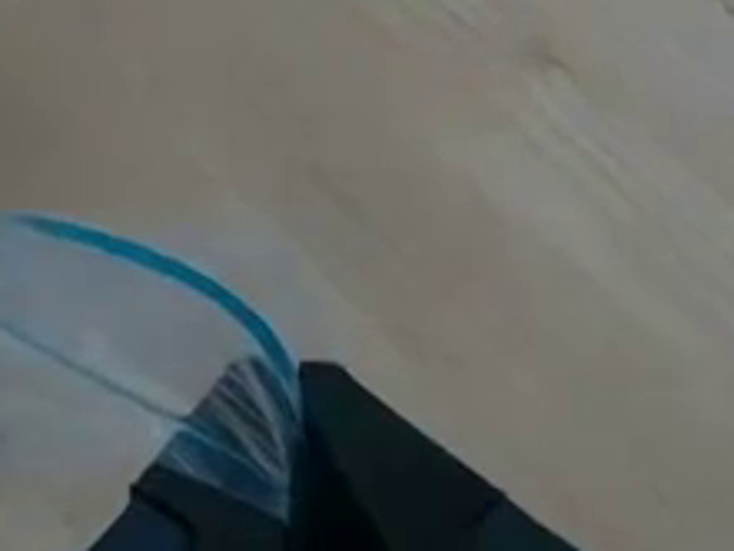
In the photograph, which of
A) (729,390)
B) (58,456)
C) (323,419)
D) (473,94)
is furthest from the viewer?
(473,94)

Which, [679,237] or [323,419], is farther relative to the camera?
[679,237]

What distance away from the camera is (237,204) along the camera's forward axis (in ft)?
0.912

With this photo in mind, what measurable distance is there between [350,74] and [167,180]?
5.8 cm

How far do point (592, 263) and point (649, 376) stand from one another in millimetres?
30

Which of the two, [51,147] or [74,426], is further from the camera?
[51,147]

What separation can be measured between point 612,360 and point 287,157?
0.094 meters

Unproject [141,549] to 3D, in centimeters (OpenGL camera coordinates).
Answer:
(-1.4, -1.7, -6.5)

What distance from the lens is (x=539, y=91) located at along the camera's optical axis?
0.295 m

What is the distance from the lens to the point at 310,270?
27.3 cm

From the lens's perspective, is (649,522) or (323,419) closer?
(323,419)

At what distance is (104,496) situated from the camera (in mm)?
250

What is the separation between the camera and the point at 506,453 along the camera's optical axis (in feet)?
0.862

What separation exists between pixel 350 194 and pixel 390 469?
206 millimetres

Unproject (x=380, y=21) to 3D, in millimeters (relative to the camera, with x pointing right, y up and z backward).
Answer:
(3, 70, -299)

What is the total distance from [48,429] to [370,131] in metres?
0.114

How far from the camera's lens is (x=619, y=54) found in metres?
0.301

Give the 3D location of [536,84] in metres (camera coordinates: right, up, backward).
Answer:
(0.044, 0.051, -0.296)

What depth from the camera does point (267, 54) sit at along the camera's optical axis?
293 mm

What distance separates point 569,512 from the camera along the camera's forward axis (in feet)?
0.852

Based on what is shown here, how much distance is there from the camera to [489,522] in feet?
0.234

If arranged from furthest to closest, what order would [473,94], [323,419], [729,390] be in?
[473,94] → [729,390] → [323,419]

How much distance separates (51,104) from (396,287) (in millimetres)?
106
